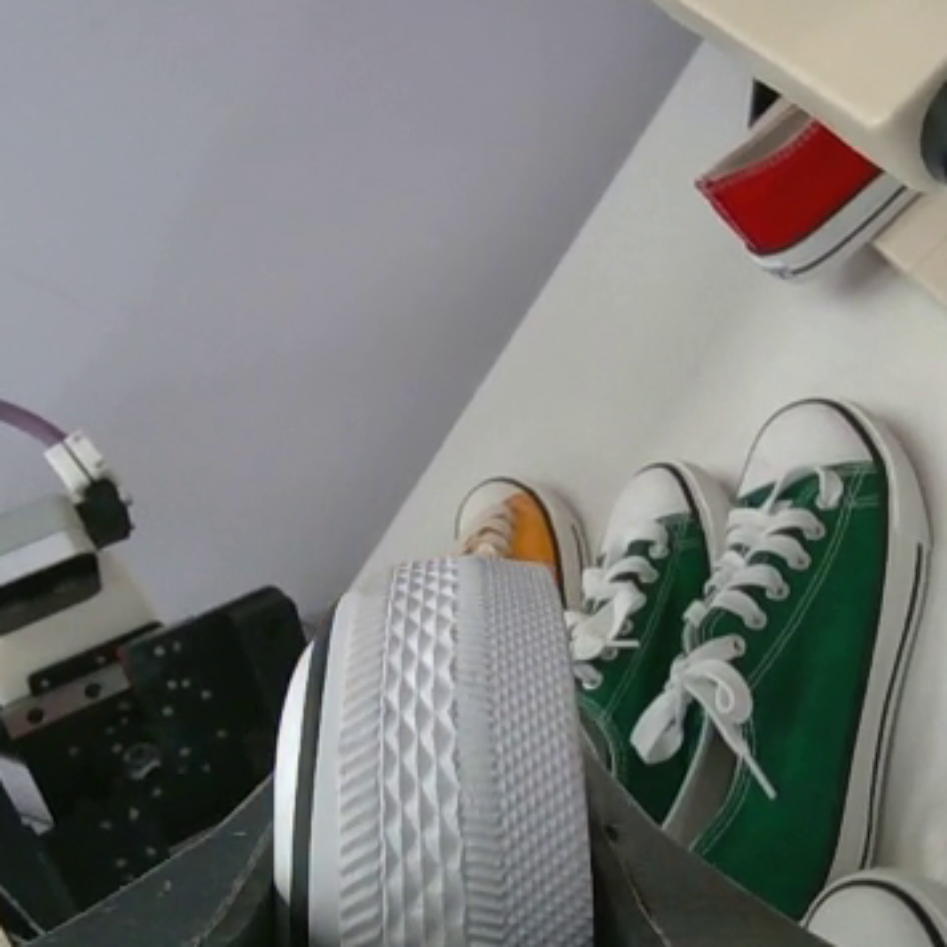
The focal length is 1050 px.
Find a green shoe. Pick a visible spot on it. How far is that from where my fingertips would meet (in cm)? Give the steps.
Where the fingertips would meet: at (441, 765), depth ≈ 14.9 cm
Green shoe: at (802, 626), depth ≈ 42.3 cm
Forward = object depth - fingertip depth = 42.3 - 14.9 = 27.4 cm
Right of the fingertips ≈ 13.9 cm
Down from the fingertips ≈ -1.9 cm
Total distance = √(forward² + right² + down²) = √(27.4² + 13.9² + (-1.9)²) = 30.8 cm
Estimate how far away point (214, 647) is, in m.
0.360
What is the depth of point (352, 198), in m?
0.852
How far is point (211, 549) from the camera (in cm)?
93.3
